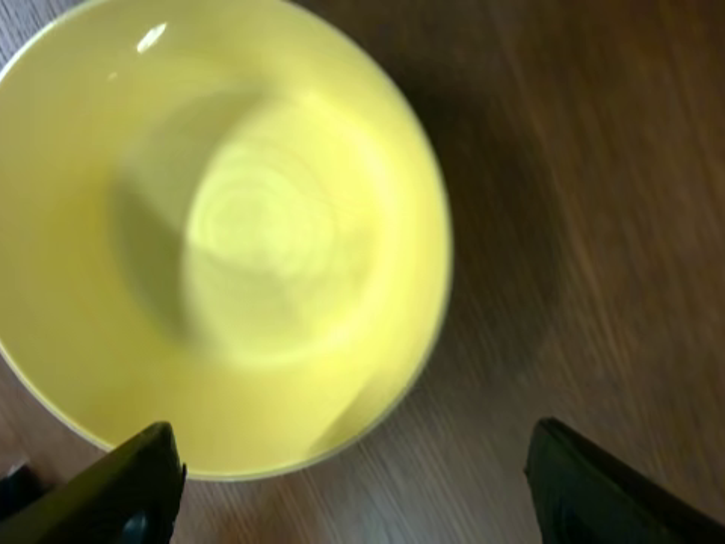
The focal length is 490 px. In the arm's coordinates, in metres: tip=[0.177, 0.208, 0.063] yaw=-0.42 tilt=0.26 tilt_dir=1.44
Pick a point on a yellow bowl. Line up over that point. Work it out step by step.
Yellow bowl: at (204, 216)
Where the gripper would land: (369, 354)
Offset right in the picture ≈ -0.056 m
Offset up in the picture ≈ 0.037 m
Picture right, in the arm's axes = (cos(yaw), sin(yaw)) = (cos(-0.42), sin(-0.42)) = (0.913, -0.408)
Picture up, in the arm's axes = (-sin(yaw), cos(yaw)) = (0.408, 0.913)
Move = offset right × picture right + offset up × picture up = -0.056 × (0.913, -0.408) + 0.037 × (0.408, 0.913) = (-0.036, 0.057) m
Target = tip + move = (0.177, 0.208) + (-0.036, 0.057) = (0.141, 0.265) m
Length of the move = √((-0.036)² + 0.057²) = 0.067 m
Lined up before the move (within 0.02 m)? 0.067 ≥ 0.02, so no
